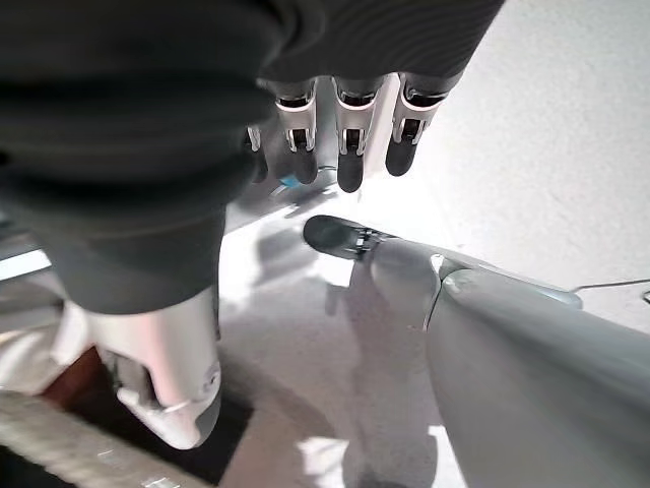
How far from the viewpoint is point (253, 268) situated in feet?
1.881

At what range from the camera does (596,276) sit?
570mm

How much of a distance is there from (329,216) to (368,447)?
42.2 centimetres

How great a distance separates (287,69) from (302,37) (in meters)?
0.015

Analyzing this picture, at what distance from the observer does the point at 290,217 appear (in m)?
0.570

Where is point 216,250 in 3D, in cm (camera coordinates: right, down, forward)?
(-2.1, -0.2, 7.2)

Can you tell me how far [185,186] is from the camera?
56mm

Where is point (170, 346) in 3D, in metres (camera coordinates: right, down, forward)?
(-0.031, 0.019, 0.072)

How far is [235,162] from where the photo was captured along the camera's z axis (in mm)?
62

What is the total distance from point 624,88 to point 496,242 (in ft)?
1.156

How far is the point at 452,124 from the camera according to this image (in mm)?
559

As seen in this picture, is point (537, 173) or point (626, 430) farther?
point (537, 173)

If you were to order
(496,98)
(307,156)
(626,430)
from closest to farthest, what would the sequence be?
(626,430) < (307,156) < (496,98)

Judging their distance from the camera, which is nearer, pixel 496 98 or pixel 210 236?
pixel 210 236

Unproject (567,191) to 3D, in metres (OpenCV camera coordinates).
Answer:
(0.452, -0.119, 0.564)

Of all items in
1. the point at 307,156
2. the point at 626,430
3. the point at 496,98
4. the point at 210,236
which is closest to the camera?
the point at 210,236

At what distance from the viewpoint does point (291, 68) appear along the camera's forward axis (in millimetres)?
73

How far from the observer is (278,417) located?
575 mm

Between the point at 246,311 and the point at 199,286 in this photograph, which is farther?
the point at 246,311

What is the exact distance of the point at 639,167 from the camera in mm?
562

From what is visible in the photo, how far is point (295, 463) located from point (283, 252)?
1.243 feet

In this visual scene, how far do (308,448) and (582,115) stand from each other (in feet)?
2.499
